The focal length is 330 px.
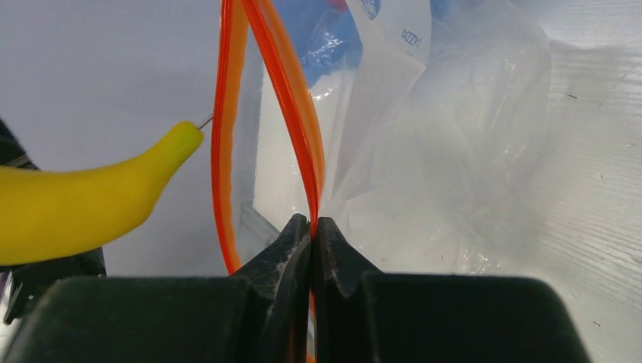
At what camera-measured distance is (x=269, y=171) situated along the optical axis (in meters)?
0.635

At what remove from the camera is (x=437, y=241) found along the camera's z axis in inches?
13.56

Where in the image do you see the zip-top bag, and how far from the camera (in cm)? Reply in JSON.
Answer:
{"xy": [453, 151], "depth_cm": 32.1}

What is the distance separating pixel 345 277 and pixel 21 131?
2.042ft

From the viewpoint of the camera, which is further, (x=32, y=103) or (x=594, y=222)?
(x=32, y=103)

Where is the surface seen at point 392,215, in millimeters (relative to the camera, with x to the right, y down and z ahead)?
(89, 43, 391)

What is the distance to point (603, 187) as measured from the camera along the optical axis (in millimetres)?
230

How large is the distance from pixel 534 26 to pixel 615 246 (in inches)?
6.90

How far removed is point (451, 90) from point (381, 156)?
11.4 centimetres

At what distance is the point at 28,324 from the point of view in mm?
33

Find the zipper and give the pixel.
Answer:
(299, 114)

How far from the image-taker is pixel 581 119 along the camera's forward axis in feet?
0.777

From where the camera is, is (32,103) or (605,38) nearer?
(605,38)

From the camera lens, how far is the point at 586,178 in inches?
9.35

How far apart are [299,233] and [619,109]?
24.4 centimetres

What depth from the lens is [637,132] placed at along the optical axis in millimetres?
214

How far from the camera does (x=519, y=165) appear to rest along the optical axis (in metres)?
0.273

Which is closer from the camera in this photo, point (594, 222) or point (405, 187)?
point (594, 222)

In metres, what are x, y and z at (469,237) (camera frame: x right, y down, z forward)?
(0.147, 0.056, 0.315)
